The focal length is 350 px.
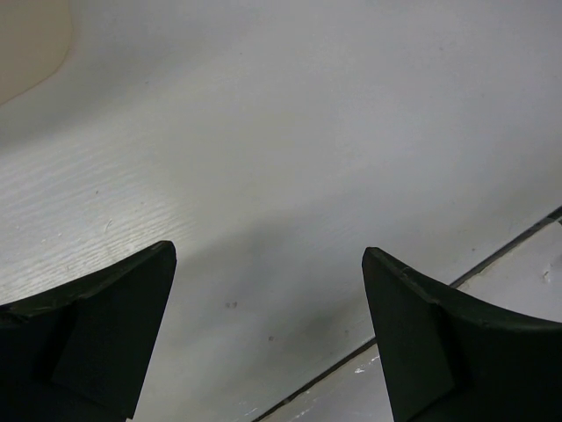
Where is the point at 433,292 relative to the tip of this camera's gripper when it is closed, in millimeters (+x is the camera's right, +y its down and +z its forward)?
(47, 4, -58)

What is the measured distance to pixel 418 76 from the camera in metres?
0.32

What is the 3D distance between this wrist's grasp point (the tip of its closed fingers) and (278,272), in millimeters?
122

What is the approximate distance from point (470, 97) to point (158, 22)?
29.1cm

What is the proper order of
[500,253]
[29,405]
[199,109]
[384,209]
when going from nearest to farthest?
[29,405], [199,109], [384,209], [500,253]

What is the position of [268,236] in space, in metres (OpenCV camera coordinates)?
(-0.010, 0.018, 0.269)

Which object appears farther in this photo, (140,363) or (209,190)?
(209,190)

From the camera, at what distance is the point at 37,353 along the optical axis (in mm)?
69

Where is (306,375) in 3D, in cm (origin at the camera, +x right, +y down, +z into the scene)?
(2.0, 12.4, 26.5)

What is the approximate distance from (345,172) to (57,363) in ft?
0.82

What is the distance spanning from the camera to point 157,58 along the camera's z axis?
26.3 centimetres

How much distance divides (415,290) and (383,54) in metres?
0.28

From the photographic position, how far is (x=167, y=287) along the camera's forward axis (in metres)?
0.14

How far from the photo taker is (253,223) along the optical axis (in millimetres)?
267

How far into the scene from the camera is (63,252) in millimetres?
233

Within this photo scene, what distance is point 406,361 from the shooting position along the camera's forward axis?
9.7 centimetres

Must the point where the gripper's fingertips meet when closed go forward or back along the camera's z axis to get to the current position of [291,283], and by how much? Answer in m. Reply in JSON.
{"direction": "forward", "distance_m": 0.120}

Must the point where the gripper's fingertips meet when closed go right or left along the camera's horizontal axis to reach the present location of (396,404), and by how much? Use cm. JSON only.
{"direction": "right", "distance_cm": 4.2}

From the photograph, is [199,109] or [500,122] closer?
[199,109]

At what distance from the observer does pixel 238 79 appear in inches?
10.91

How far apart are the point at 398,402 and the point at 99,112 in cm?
25.7

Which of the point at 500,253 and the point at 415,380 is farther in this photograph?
the point at 500,253

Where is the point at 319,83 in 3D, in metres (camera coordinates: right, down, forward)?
(0.033, -0.112, 0.295)

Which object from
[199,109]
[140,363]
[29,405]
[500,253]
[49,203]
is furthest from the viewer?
[500,253]

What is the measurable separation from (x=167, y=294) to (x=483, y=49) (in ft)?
1.25

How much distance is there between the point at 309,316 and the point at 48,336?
218 mm

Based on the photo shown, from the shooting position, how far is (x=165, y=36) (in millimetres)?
266
